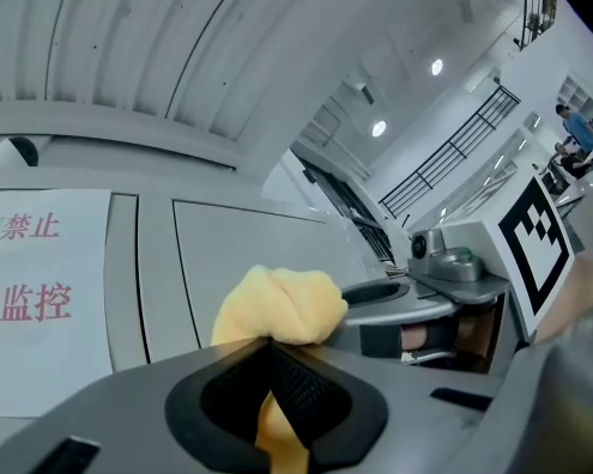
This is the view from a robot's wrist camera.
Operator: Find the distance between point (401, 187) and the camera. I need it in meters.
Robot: Its depth is about 5.559 m.
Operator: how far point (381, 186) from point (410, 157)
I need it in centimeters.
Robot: Looks like 132.7 cm.
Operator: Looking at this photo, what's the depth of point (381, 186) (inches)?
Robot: Around 232.7 in.
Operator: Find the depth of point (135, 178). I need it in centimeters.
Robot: It's roughly 12.5 cm from the lens.
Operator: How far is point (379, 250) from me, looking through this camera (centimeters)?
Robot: Estimated at 351.5 cm.
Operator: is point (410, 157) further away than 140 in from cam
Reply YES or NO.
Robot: YES
